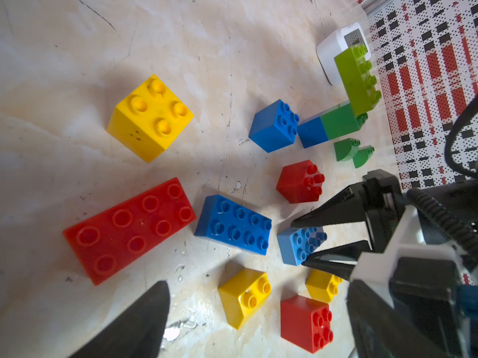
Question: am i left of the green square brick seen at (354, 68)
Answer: yes

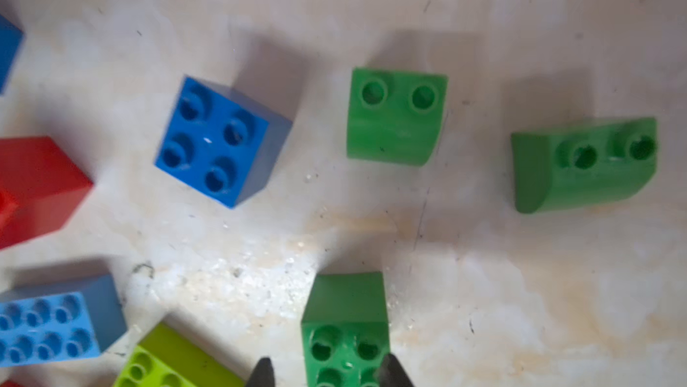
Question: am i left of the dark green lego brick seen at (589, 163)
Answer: yes

